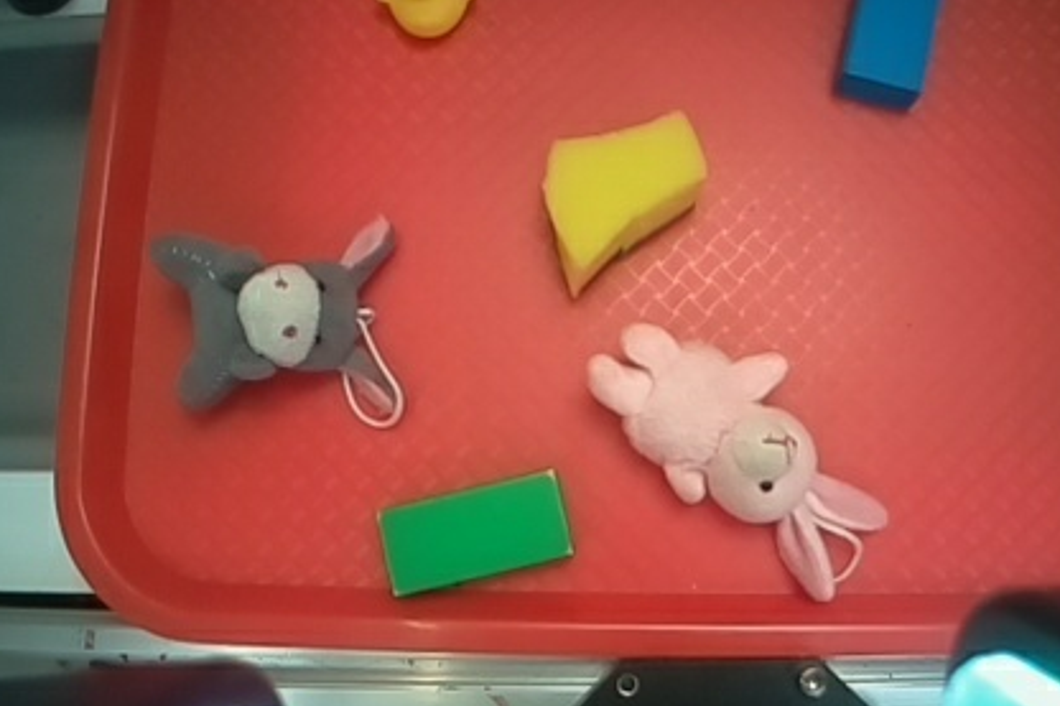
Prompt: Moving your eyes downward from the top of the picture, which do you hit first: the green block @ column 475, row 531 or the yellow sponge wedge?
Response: the yellow sponge wedge

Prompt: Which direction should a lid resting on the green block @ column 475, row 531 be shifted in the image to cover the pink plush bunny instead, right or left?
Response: right

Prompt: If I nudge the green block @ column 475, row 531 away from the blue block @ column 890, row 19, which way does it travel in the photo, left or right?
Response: left

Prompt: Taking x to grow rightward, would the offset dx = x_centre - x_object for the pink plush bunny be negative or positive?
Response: negative

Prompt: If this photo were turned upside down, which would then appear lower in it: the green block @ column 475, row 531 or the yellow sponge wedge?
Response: the yellow sponge wedge

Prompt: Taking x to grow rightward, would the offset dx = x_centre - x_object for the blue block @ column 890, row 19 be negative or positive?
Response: negative

